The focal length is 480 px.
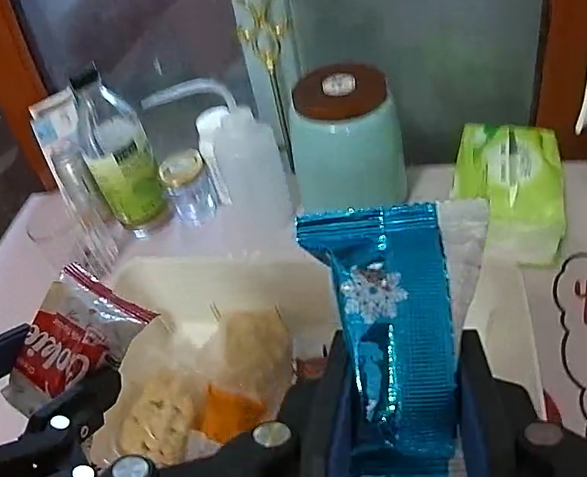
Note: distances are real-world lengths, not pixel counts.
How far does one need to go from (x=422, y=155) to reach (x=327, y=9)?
0.687 ft

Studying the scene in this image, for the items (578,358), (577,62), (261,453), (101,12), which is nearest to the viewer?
(261,453)

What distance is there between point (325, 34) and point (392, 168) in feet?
0.517

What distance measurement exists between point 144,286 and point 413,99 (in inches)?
13.30

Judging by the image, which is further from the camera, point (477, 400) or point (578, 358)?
point (578, 358)

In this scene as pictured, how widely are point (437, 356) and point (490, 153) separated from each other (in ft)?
1.143

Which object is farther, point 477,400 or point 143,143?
point 143,143

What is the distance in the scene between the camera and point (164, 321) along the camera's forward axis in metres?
0.416

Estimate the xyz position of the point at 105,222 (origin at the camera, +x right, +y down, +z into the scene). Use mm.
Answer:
(-219, -16, 515)

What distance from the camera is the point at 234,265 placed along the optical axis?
0.355 m

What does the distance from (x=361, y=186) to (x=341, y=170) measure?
0.026 meters

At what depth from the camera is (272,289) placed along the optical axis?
0.368 meters

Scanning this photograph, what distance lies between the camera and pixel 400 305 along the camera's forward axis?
10.4cm

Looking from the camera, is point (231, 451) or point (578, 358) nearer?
point (231, 451)

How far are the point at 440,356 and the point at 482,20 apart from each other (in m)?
0.425

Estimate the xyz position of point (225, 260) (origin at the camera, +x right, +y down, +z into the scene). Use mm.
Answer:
(-52, 17, 354)

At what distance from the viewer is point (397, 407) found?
0.330 ft

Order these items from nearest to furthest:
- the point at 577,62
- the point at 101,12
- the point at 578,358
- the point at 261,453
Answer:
the point at 261,453, the point at 578,358, the point at 577,62, the point at 101,12

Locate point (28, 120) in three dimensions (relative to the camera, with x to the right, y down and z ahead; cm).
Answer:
(-36.3, -14.7, 54.5)

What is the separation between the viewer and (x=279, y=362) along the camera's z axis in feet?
1.172

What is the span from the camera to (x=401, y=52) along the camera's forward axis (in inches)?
17.84

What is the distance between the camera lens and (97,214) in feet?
1.677

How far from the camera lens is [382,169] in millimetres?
421
